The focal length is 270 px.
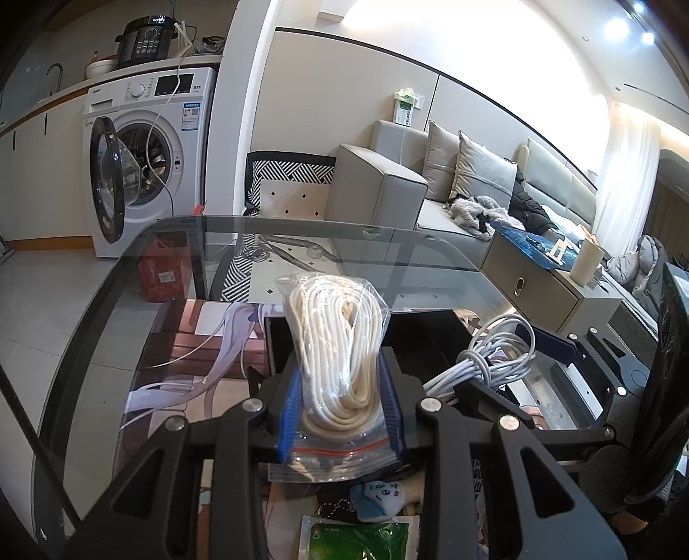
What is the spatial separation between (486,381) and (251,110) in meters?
1.366

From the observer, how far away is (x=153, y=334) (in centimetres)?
22.5

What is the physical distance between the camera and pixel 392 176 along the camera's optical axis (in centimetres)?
83.7

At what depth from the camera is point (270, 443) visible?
0.066 m

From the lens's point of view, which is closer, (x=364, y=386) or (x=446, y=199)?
(x=364, y=386)

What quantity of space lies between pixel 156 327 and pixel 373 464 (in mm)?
256

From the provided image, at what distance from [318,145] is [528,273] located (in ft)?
4.236

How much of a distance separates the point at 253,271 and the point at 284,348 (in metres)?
0.204

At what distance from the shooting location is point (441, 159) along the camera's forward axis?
50.87 inches

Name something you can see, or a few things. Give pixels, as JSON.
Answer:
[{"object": "glass table", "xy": [108, 310]}]

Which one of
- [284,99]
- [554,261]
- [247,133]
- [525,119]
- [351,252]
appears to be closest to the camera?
[351,252]

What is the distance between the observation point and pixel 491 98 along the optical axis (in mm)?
1336

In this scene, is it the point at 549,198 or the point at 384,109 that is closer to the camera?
the point at 384,109

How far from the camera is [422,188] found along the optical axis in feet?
2.872

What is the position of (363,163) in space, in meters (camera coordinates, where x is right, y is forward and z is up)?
(0.087, 1.014, 0.513)

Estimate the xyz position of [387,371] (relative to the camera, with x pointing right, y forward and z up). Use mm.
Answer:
(18, 102, -34)

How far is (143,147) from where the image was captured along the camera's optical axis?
2.308 feet

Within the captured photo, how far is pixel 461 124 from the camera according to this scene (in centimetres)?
142.9
